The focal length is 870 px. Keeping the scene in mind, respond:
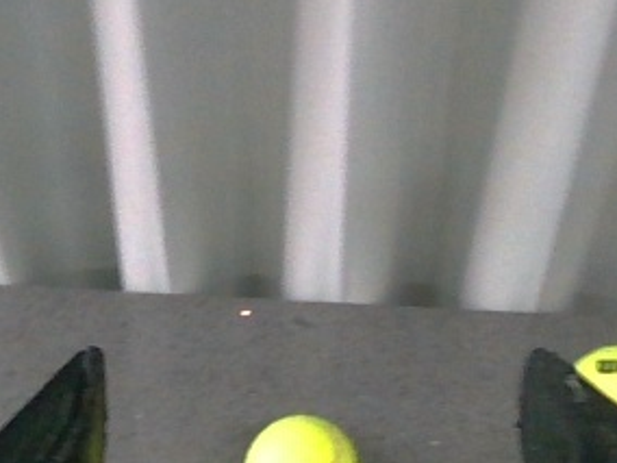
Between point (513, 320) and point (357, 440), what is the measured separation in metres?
0.19

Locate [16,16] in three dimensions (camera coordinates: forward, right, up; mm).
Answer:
(570, -199, 147)

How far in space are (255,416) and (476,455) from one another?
14.7 cm

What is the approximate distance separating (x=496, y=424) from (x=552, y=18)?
27.2cm

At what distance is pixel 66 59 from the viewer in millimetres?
584

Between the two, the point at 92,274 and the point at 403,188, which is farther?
the point at 92,274

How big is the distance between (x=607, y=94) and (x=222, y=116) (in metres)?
0.26

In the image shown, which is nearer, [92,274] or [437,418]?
[437,418]

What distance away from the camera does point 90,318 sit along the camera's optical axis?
0.67 meters

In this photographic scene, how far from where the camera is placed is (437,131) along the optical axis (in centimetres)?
61.8

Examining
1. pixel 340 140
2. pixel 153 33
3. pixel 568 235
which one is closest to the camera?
pixel 153 33

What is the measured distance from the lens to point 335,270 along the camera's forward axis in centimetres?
66.5

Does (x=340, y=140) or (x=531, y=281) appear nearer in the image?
(x=340, y=140)

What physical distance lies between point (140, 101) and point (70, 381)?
0.51 m

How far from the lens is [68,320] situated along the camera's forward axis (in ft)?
2.17

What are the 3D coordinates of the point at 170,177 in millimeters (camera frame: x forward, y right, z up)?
(617, -100, 39)

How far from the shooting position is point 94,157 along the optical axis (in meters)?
0.63

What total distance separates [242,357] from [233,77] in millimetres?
205

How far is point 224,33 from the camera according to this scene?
57.4 centimetres

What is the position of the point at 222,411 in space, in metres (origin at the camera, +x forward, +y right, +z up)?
(0.595, -0.059, -0.123)

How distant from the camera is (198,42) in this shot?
571 mm

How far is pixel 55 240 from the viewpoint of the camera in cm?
68.3

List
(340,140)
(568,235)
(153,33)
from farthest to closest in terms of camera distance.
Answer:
(568,235) > (340,140) > (153,33)
